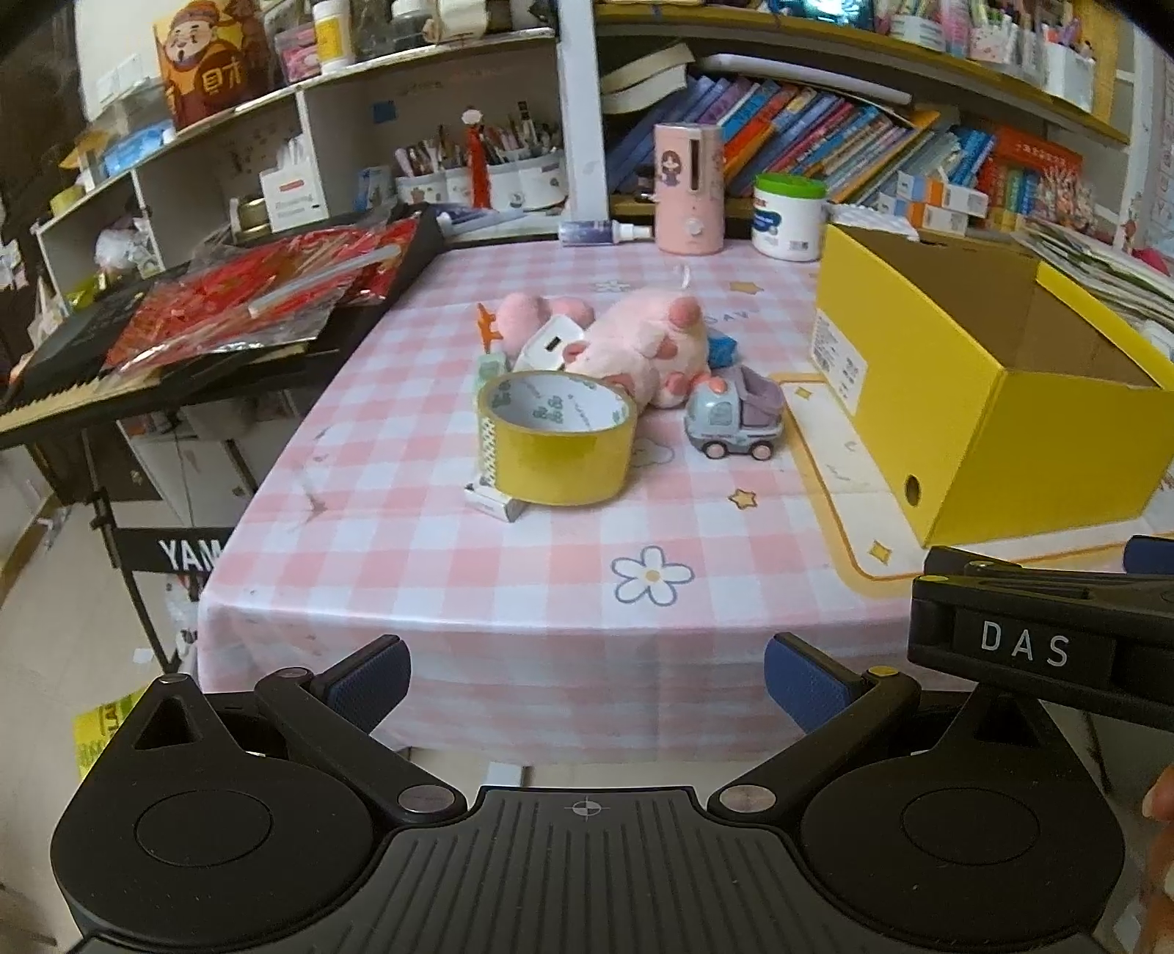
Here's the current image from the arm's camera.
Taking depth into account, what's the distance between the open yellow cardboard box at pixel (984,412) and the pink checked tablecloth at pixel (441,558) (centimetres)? ~28.9 centimetres
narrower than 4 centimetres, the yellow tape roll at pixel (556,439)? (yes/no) No
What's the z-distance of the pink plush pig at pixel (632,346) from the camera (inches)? ~13.4 inches
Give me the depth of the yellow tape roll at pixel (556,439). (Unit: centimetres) ~27.9 centimetres
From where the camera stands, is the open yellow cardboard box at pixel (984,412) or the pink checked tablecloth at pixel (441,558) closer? The open yellow cardboard box
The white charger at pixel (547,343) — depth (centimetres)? ~36.0 centimetres
